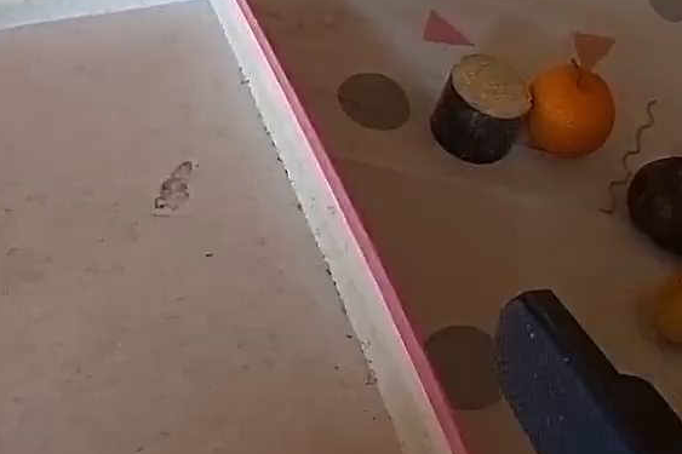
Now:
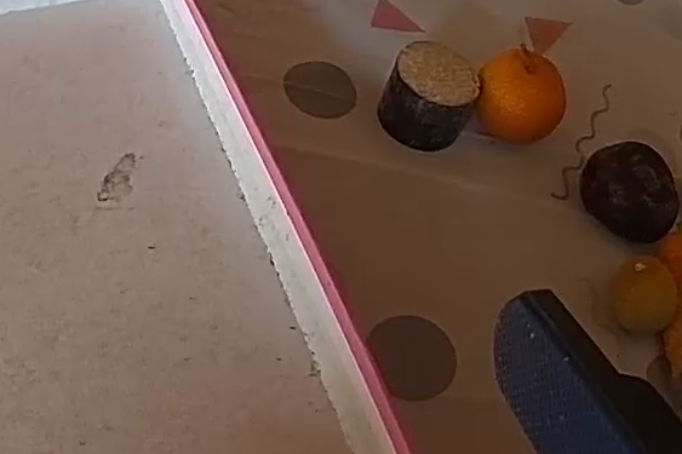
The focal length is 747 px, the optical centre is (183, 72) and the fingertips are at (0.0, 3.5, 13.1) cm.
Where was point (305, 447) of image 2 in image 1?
out of view
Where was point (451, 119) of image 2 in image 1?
[503, 132]
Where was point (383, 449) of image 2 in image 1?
out of view
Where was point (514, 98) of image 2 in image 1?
[564, 112]
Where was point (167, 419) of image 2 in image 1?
[224, 425]
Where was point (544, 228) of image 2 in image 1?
[593, 241]
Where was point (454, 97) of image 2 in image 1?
[507, 110]
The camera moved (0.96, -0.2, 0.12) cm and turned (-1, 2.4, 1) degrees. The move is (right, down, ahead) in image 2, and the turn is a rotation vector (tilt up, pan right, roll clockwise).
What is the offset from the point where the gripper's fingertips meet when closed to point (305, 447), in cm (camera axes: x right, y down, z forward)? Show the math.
Same point in image 1: out of view, so can't triangulate
Depth by eye ≈ 18.7 cm
Right of the camera ≈ 3.4 cm
Down from the camera ≈ 10.4 cm
Offset = (right, down, depth) − fingertips = (3.4, 10.4, 18.7) − (0.0, 3.5, 13.1) = (3.4, 6.9, 5.6) cm
Between the fingers? no
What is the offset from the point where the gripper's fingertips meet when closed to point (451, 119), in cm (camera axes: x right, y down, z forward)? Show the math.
Same point in image 1: (503, 132)
Lens distortion: too large to triangulate
Depth by eye ≈ 26.8 cm
Right of the camera ≈ 10.1 cm
Down from the camera ≈ 1.7 cm
Offset = (right, down, depth) − fingertips = (10.1, 1.7, 26.8) − (0.0, 3.5, 13.1) = (10.1, -1.8, 13.7) cm
Between the fingers? no
